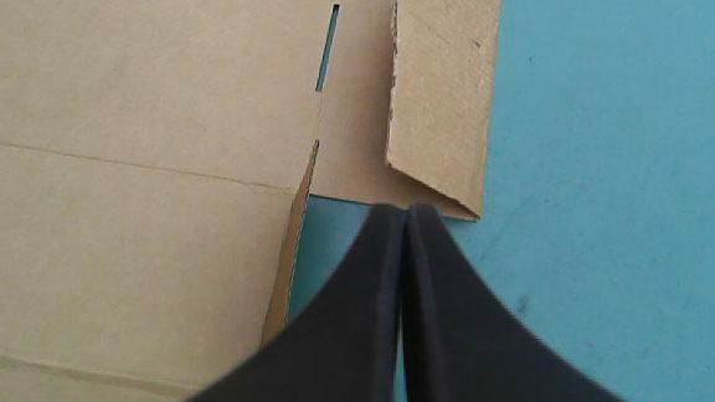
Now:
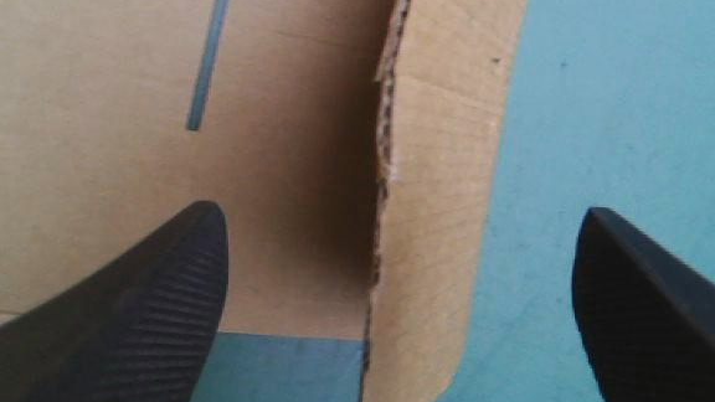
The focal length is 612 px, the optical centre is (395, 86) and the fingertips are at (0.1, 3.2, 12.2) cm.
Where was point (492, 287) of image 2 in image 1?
[498, 188]
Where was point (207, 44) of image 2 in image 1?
[324, 52]
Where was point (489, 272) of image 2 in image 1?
[495, 179]
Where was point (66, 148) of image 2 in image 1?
[259, 99]
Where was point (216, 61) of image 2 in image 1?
[329, 59]
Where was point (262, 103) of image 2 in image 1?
[352, 79]
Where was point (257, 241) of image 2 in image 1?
[353, 149]
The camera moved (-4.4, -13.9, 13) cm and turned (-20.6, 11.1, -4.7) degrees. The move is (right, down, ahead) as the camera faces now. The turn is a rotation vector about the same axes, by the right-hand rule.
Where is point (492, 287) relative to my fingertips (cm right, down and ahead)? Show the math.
In image 1: (498, 188)
Lens distortion: small
With the camera's turn undone = (498, 188) rotated by (20.6, -11.1, 4.7) degrees = (378, -32)
Parallax in y = -32 − 287 = -319 px
Pixels from centre = -32 − 86 = -118 px
Depth = (focal length × move down − pixels from centre × move ahead) ÷ parallax = (612 × (-13.9) − (-118) × 13) ÷ (-319) = (-8506.8 − (-1534)) ÷ (-319) = -6972.8 ÷ (-319) = 21.9 cm
Right of the camera = (x − centre x) × depth ÷ focal length = (492 − 395) × 21.9 ÷ 612 = 3.5 cm
Down from the camera = (y − centre y) × depth ÷ focal length = (287 − 86) × 21.9 ÷ 612 = 7.2 cm
Offset = (right, down, depth) − fingertips = (3.5, 7.2, 21.9) − (0.1, 3.2, 12.2) = (3.4, 4.0, 9.7) cm
Between the fingers? no
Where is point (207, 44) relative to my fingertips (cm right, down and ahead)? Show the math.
In image 1: (324, 52)
Lens distortion: small
With the camera's turn undone = (324, 52) rotated by (20.6, -11.1, 4.7) degrees = (199, -204)
Parallax in y = -204 − 44 = -248 px
Pixels from centre = -204 − 86 = -290 px
Depth = (focal length × move down − pixels from centre × move ahead) ÷ parallax = (612 × (-13.9) − (-290) × 13) ÷ (-248) = (-8506.8 − (-3770)) ÷ (-248) = -4736.8 ÷ (-248) = 19.1 cm
Right of the camera = (x − centre x) × depth ÷ focal length = (207 − 395) × 19.1 ÷ 612 = -5.9 cm
Down from the camera = (y − centre y) × depth ÷ focal length = (44 − 86) × 19.1 ÷ 612 = -1.3 cm
Offset = (right, down, depth) − fingertips = (-5.9, -1.3, 19.1) − (0.1, 3.2, 12.2) = (-6.0, -4.5, 6.9) cm
Between the fingers? no
